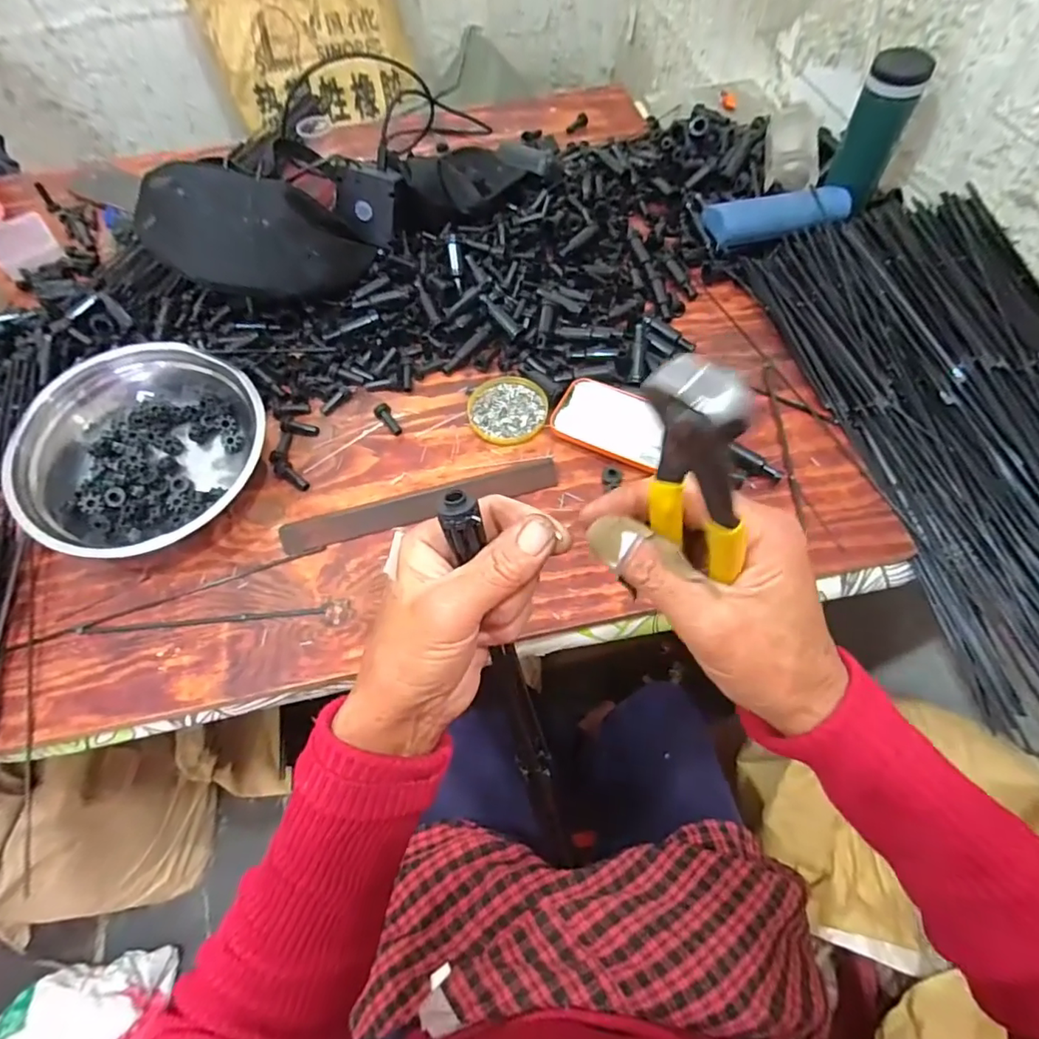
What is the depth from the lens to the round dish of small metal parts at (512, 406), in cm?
59.0
